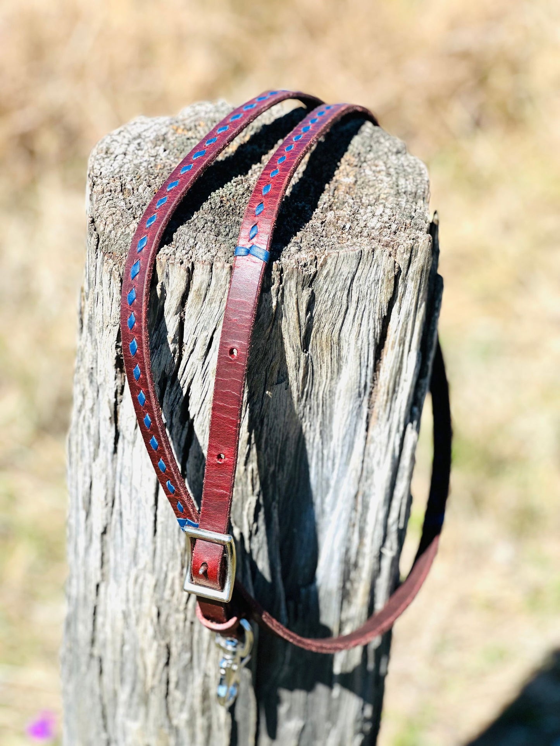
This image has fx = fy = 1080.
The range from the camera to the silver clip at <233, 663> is 0.71 m.
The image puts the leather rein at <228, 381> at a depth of 0.62 m.
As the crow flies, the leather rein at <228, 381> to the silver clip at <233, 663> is 0.20 m.
